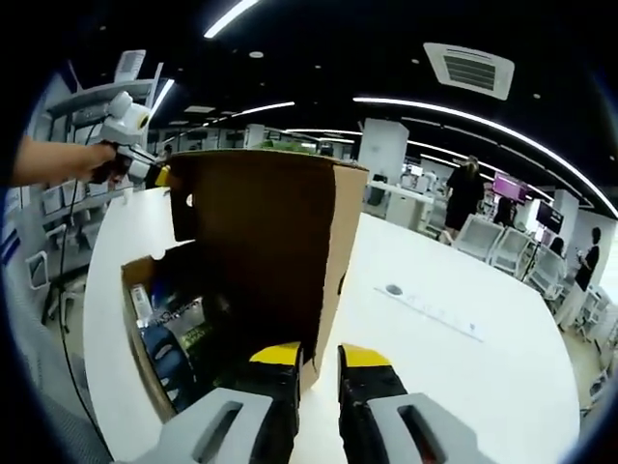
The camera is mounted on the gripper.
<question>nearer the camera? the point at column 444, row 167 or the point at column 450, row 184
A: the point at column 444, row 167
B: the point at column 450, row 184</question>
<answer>B</answer>
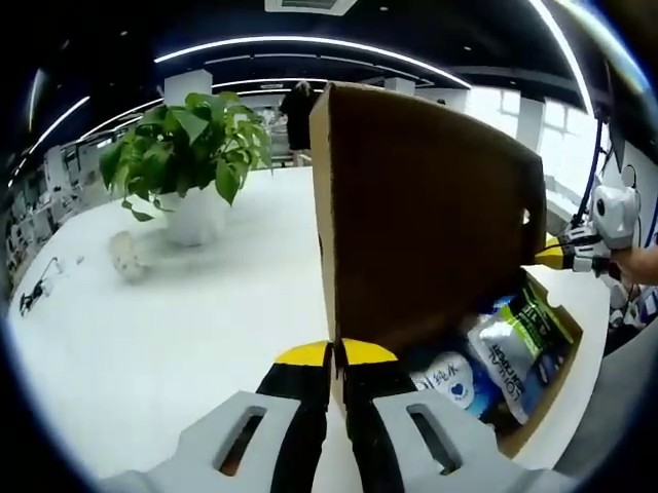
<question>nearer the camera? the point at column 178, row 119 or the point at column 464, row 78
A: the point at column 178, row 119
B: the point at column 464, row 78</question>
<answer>A</answer>
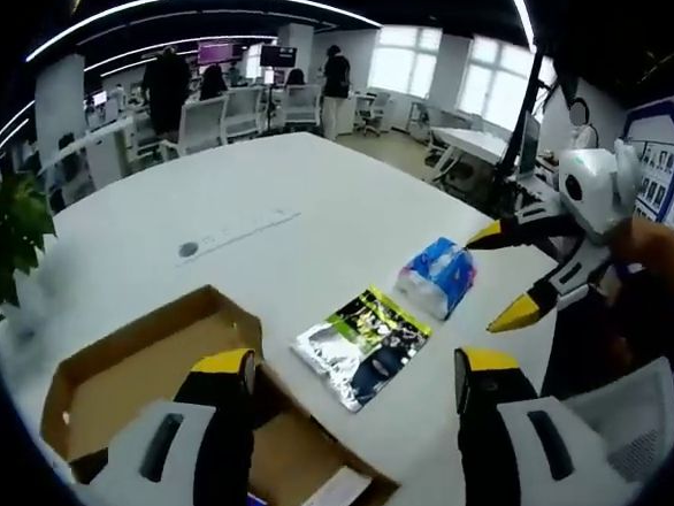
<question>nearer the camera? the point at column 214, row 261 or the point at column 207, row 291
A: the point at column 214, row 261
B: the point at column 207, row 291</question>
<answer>B</answer>
